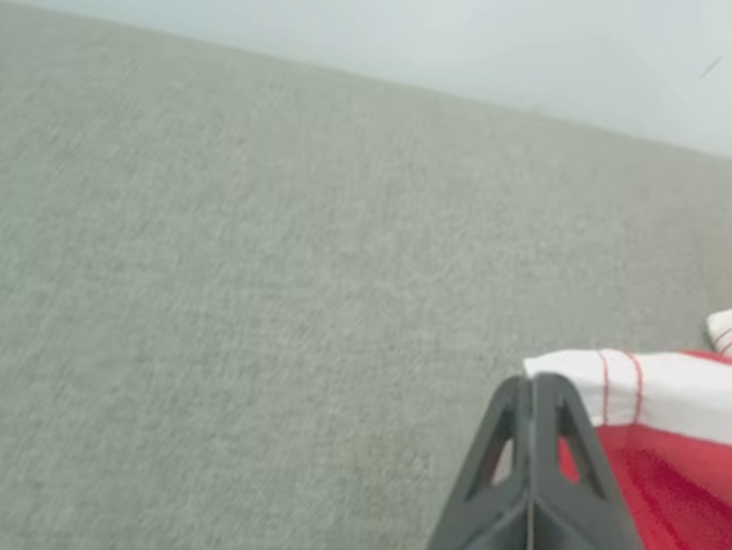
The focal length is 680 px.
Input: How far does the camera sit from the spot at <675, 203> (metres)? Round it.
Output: 0.31
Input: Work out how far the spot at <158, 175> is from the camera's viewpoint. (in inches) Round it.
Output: 10
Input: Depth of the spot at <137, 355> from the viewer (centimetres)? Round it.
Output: 20
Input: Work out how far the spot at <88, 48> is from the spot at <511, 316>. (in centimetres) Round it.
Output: 22
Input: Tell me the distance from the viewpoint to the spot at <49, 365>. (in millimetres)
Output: 192
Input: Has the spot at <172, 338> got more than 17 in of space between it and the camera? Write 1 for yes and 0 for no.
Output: 0
